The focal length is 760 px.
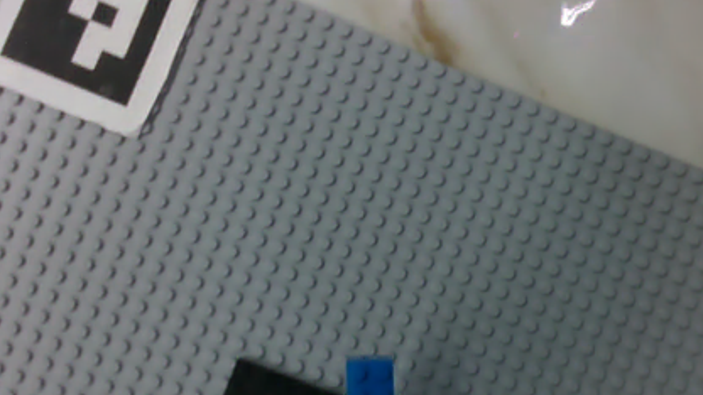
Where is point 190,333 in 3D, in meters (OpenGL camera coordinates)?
(-0.062, -0.052, -0.294)

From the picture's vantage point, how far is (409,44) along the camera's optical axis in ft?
0.987

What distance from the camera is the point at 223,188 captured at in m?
0.297

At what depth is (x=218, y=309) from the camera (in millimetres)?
295

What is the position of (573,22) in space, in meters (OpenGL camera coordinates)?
(0.089, 0.070, -0.303)

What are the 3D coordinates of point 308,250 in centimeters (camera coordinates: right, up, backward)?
(-1.7, -2.1, -29.7)

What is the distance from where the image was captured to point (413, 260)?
29.7 centimetres

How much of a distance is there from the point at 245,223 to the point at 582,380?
0.145 meters

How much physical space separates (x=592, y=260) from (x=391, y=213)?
8.2cm

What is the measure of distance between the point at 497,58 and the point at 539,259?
0.081m

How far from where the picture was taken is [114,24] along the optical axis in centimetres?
29.5

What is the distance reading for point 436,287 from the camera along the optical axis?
0.296 metres

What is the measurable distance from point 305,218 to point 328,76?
0.056 metres

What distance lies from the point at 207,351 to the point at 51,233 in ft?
0.239

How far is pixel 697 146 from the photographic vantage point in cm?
30.2

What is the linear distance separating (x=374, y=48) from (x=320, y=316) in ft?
0.350

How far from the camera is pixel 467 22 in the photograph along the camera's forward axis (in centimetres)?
30.2

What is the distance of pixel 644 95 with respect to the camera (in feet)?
0.993
